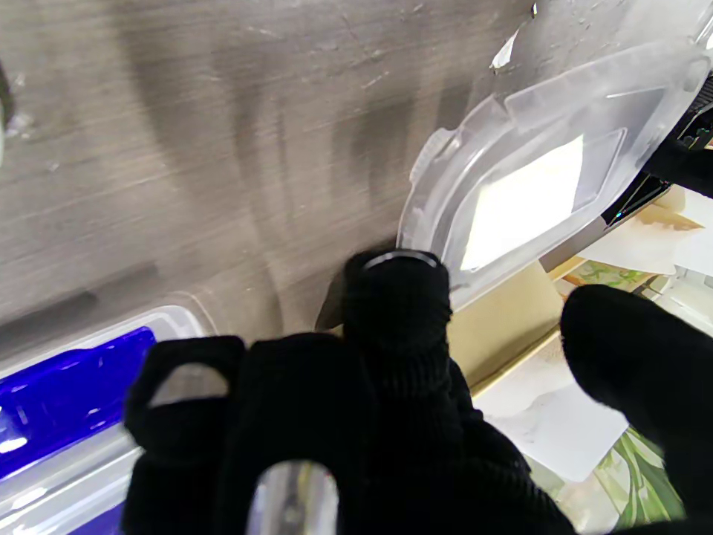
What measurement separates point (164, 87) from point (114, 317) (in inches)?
3.85

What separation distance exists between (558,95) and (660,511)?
1.509ft

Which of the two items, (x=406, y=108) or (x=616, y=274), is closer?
(x=406, y=108)

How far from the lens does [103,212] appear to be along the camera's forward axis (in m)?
0.132

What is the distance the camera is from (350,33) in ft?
0.452

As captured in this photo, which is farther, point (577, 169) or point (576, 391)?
point (576, 391)

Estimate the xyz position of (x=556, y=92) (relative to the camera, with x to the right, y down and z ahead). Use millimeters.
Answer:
(67, -58, 132)

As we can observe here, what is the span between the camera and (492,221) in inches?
6.37

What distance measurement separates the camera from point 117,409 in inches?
5.53

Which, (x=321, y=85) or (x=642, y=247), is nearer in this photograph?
(x=321, y=85)

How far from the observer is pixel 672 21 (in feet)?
0.893

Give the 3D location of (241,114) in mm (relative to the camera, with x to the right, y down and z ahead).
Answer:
(-38, -51, 136)

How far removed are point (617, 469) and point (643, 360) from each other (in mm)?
469

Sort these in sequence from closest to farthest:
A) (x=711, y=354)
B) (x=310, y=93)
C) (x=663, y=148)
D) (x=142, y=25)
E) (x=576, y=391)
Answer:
(x=711, y=354) → (x=142, y=25) → (x=310, y=93) → (x=663, y=148) → (x=576, y=391)

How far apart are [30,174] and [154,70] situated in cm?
4.4

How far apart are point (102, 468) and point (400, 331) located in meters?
0.130

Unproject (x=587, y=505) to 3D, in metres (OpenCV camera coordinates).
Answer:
(0.230, 0.237, 0.396)

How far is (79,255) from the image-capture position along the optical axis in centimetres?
13.8

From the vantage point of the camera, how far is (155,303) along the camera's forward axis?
0.175 meters

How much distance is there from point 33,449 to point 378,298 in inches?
5.32

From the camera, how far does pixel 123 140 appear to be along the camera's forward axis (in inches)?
4.72

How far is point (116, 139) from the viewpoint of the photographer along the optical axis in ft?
0.390

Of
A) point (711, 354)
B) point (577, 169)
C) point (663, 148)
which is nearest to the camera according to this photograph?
point (711, 354)
